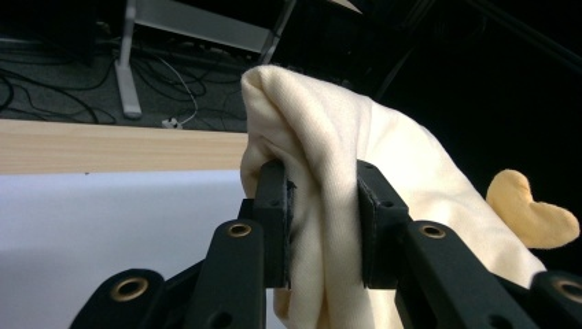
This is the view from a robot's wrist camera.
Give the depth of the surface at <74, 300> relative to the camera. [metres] 0.23 m
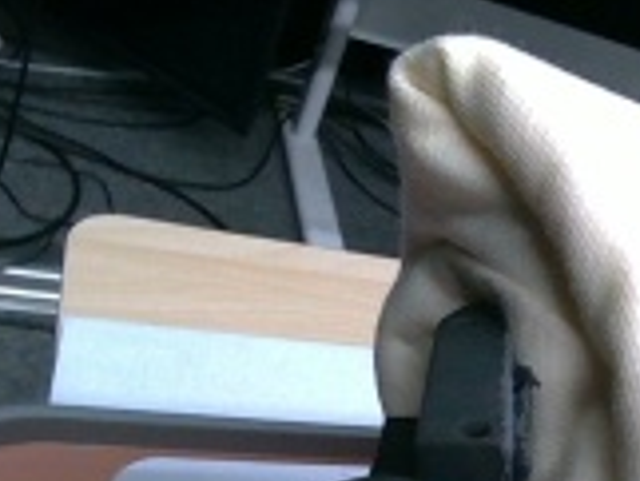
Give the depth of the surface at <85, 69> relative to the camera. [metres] 1.80 m
